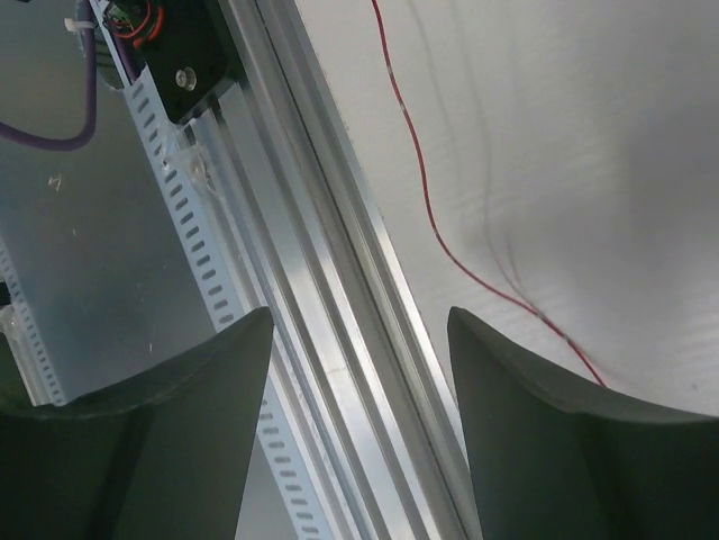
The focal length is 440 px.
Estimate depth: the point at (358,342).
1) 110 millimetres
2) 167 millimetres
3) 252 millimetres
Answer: 3) 252 millimetres
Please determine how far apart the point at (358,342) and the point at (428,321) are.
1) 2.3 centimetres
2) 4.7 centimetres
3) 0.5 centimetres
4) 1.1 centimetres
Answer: 2) 4.7 centimetres
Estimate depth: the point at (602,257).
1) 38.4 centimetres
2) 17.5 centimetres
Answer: 2) 17.5 centimetres
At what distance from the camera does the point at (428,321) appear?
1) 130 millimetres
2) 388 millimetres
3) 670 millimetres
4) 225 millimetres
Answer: 4) 225 millimetres
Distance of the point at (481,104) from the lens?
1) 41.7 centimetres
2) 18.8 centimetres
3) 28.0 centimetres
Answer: 2) 18.8 centimetres
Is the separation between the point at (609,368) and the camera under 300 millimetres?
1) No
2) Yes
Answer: 2) Yes
